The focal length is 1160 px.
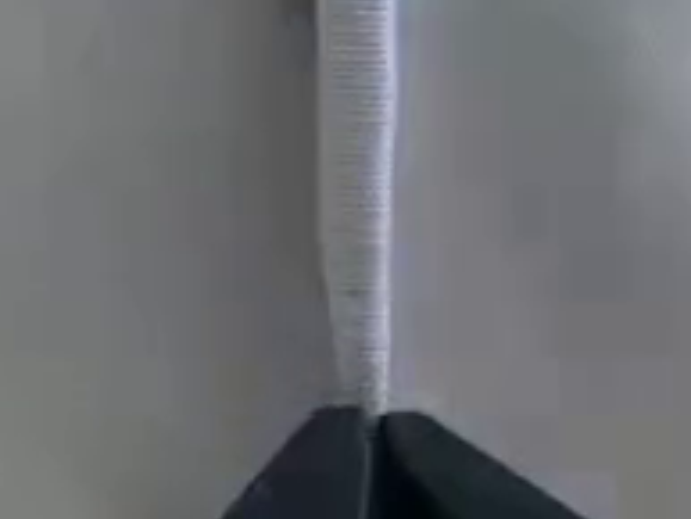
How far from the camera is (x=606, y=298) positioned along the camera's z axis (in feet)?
0.47

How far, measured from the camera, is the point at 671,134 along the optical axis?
140 millimetres

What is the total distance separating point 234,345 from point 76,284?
1.9 centimetres

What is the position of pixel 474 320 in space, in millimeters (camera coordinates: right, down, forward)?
(15, 7, 138)

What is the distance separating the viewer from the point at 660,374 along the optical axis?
0.477ft

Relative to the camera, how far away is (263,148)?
127 mm

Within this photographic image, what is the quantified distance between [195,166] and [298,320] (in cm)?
2.1

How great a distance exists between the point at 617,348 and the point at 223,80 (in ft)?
0.19

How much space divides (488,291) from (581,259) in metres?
0.01

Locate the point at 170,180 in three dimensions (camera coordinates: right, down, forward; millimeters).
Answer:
(-19, -8, 124)

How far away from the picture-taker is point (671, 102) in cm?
14.0

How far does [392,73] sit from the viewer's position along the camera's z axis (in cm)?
12.9

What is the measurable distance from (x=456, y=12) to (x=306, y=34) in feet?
0.06

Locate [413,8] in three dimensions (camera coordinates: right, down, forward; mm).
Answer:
(7, -28, 131)

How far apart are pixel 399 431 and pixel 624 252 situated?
5.4cm

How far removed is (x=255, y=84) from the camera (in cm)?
12.6

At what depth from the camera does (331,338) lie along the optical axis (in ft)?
0.43

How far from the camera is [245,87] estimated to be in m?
0.13
